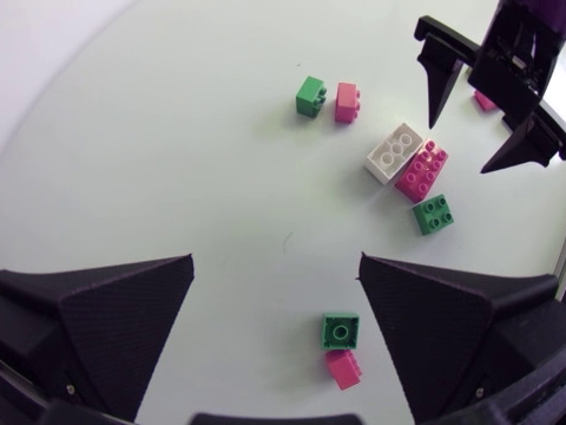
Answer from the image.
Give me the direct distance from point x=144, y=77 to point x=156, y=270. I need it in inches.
14.1 inches

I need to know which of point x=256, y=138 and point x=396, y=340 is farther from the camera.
Point x=256, y=138

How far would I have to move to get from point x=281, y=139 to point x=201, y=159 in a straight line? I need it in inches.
3.6 inches

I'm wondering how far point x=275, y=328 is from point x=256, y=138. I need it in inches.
7.7 inches

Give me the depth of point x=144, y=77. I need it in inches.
12.5 inches

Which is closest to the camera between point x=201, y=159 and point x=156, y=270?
Point x=156, y=270

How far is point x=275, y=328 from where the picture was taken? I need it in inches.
9.5 inches

